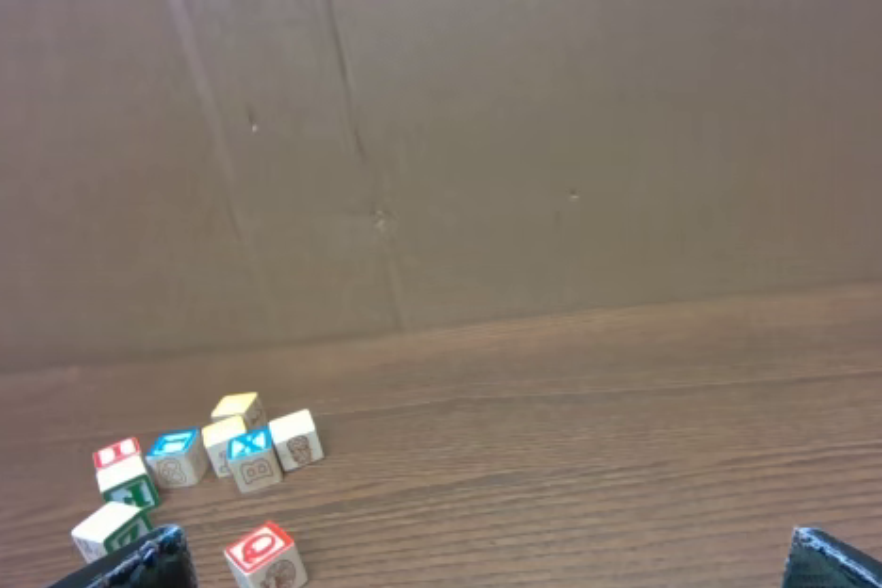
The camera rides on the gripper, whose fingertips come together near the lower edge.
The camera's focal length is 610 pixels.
The left-right offset of the red-lettered block at column 261, row 556 with respect to the end effector is 12.3 cm left.
The distance from the camera to the red-lettered block at column 261, row 556 is 33.3 cm.
